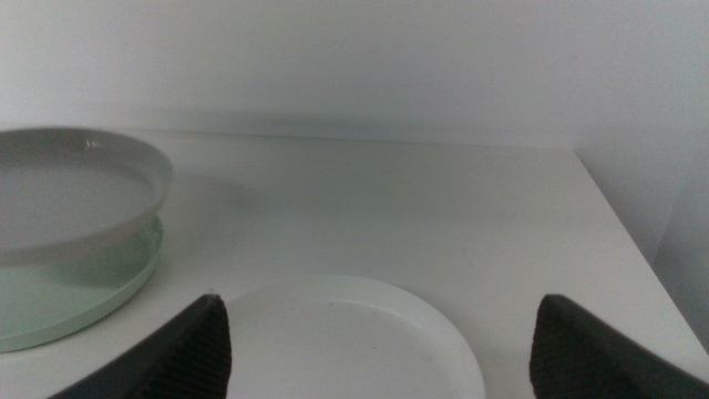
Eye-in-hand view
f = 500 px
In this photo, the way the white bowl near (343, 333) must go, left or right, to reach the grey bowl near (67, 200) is left.
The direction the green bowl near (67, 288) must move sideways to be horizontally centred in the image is right.
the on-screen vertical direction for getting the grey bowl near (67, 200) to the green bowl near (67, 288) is down
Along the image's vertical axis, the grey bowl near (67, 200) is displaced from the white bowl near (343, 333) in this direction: up.
